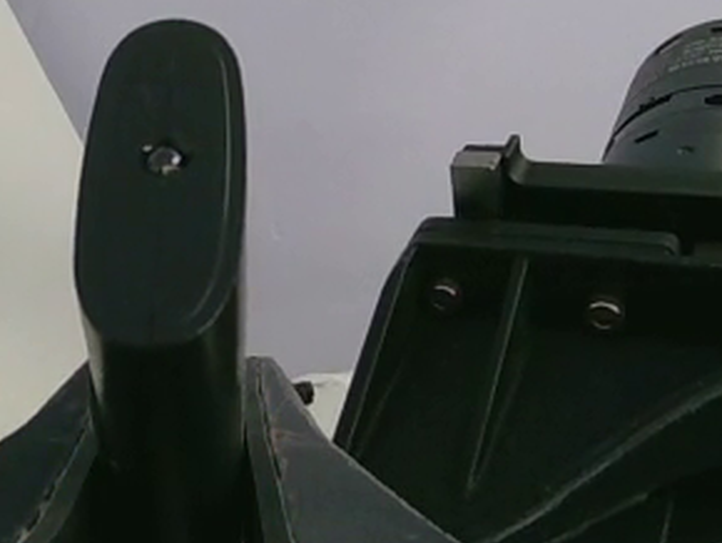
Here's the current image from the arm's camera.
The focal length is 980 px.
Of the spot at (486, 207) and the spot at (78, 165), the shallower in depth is the spot at (486, 207).
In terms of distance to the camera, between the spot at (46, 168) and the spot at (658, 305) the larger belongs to the spot at (46, 168).
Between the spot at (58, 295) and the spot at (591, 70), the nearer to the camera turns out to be the spot at (58, 295).
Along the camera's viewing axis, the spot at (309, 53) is 80.1 centimetres out.
